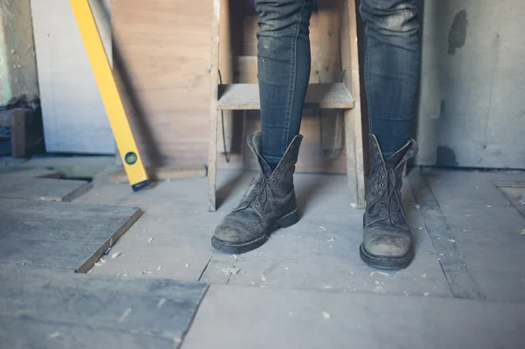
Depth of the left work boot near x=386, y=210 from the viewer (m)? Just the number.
1.70
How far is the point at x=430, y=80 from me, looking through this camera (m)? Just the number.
2.18
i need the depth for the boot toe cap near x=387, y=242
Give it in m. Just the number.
1.62
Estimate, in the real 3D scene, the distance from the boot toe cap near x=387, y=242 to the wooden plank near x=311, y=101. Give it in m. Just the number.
0.47
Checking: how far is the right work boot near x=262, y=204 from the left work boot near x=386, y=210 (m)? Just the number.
0.29
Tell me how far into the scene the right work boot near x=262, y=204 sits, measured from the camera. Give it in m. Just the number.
1.77
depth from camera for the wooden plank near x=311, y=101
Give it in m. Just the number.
1.92
